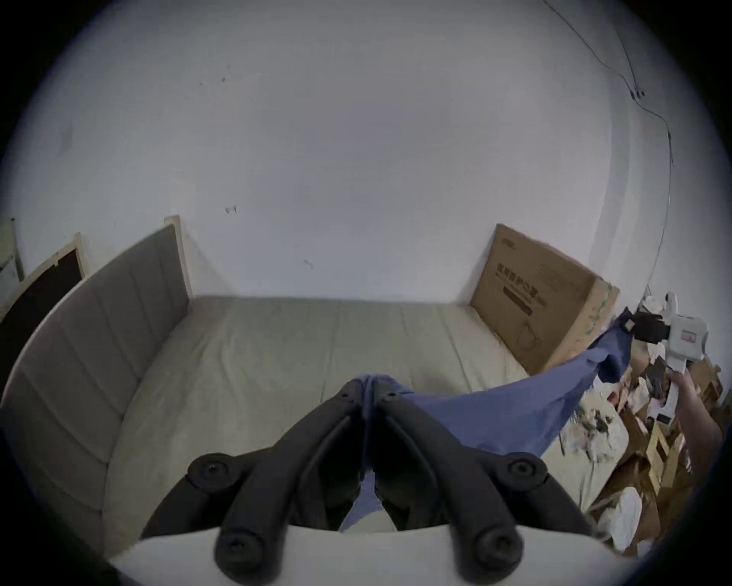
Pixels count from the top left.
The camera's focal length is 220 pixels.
> What distance is the spot at column 320, row 427 from the camera at?
1) 33 mm 2) 68 mm
2)
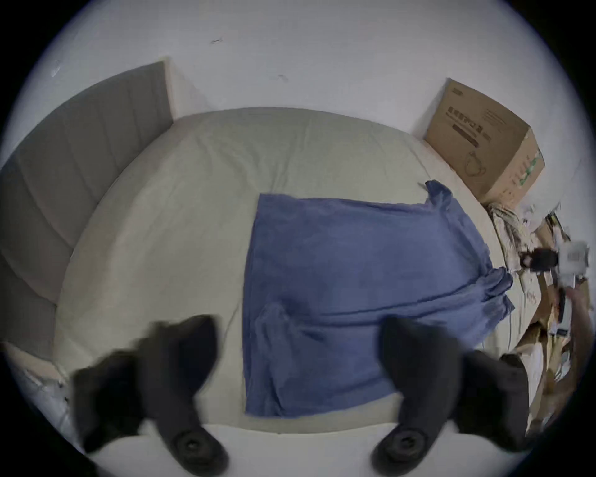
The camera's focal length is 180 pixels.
> What distance is the spot at column 409, row 109 from the camera at?
1) 711 mm 2) 328 mm
1)
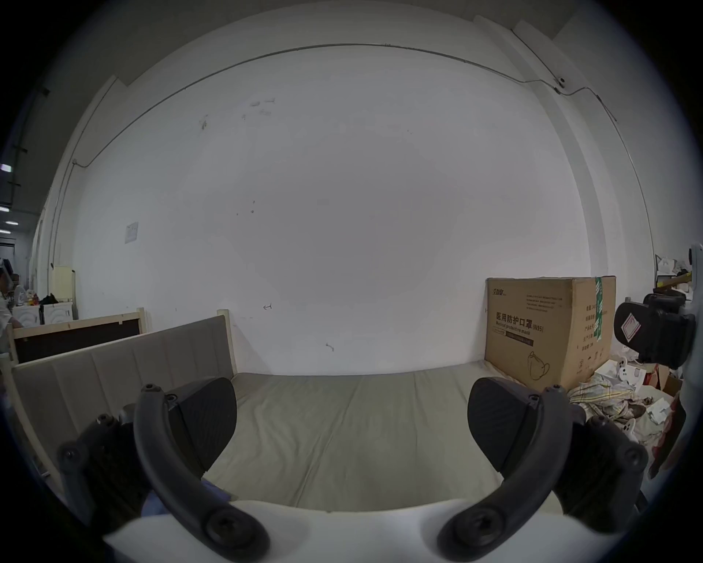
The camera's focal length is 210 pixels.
> What distance is the spot at column 468, row 165 from the camera at?
1) 637 mm 2) 390 mm 3) 1041 mm 4) 238 mm
3)
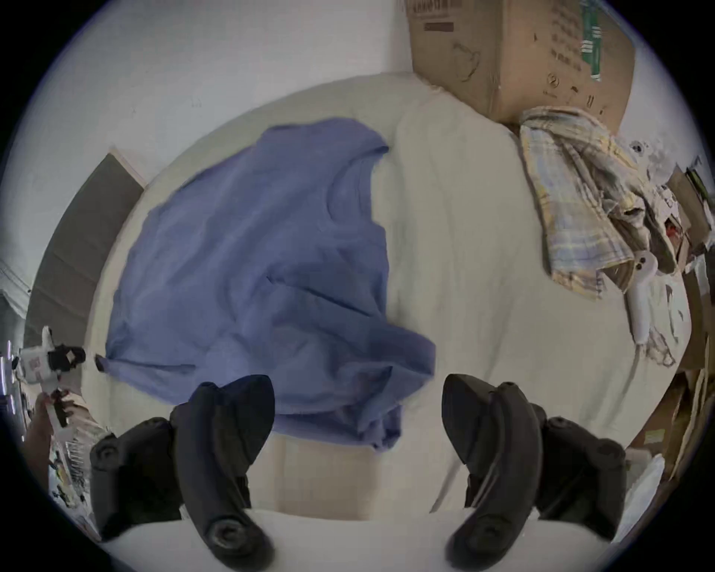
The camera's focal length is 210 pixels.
> What distance is the spot at column 452, row 344 from the camera at?
1) 157 mm 2) 72 mm
1)
